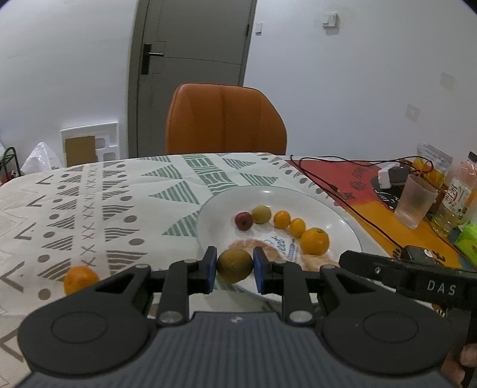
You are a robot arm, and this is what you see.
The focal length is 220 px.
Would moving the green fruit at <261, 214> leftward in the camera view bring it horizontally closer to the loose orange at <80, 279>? yes
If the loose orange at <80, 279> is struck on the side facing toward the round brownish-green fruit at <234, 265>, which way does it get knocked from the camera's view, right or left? left
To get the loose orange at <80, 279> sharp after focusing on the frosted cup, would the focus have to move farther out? no
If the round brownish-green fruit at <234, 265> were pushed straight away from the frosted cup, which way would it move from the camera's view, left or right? left
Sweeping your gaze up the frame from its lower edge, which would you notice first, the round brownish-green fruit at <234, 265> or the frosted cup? the round brownish-green fruit
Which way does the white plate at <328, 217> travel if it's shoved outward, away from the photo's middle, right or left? right
